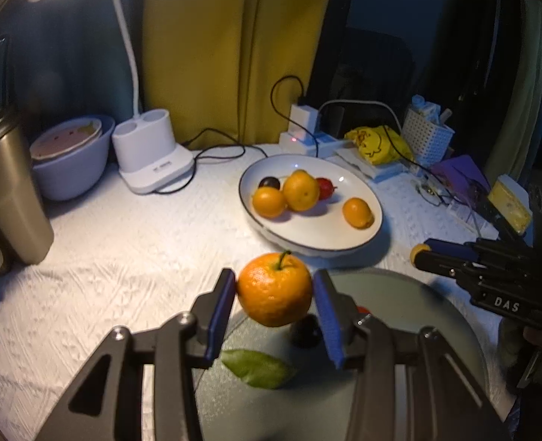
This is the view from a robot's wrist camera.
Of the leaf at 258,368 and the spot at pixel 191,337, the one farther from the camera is the leaf at 258,368.
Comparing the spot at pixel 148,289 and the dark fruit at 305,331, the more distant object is the spot at pixel 148,289.
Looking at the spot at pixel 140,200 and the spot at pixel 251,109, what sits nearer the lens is the spot at pixel 140,200.
